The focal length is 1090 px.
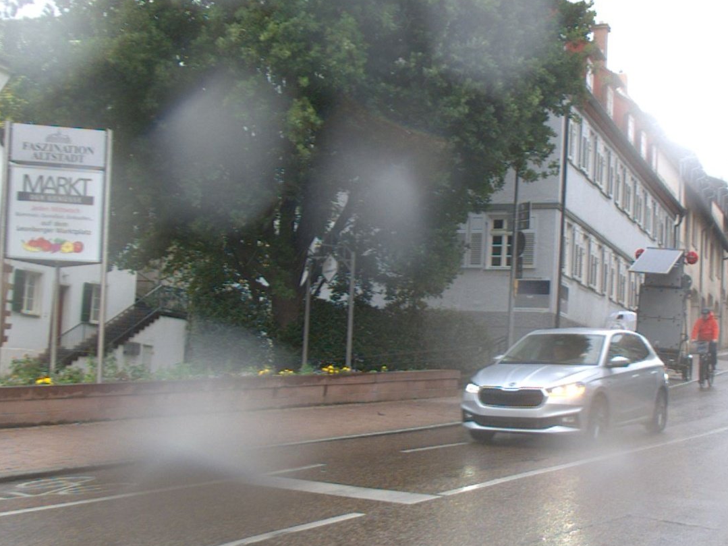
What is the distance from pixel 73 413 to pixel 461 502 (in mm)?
6717

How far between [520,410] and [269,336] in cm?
1007

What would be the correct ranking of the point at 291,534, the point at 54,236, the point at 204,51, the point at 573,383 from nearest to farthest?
1. the point at 291,534
2. the point at 573,383
3. the point at 54,236
4. the point at 204,51

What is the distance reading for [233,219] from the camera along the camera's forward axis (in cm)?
2155

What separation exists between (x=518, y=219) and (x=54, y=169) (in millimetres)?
13348

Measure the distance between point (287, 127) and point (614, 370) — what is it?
7775 millimetres

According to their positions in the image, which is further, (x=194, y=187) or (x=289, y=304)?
(x=289, y=304)

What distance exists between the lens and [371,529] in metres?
7.77

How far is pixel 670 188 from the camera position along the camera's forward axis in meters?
49.1

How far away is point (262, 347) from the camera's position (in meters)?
22.7

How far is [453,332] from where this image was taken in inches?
975

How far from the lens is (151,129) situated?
20565 millimetres

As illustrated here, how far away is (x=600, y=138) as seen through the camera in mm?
32210

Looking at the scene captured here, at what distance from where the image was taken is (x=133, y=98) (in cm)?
2048

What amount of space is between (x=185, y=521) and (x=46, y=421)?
623 centimetres

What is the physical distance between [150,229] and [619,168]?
18.4m

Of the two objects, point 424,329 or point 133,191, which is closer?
point 133,191

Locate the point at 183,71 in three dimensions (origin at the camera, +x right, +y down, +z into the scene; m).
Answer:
(-3.25, -3.45, 19.87)

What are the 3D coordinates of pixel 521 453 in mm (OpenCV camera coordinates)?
(1943, 2110, 13293)

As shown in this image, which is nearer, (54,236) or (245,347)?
(54,236)

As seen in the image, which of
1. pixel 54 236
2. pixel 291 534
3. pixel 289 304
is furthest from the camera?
pixel 289 304

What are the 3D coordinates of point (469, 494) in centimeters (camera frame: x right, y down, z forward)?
(90, 181, 925)

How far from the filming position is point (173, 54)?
71.0ft
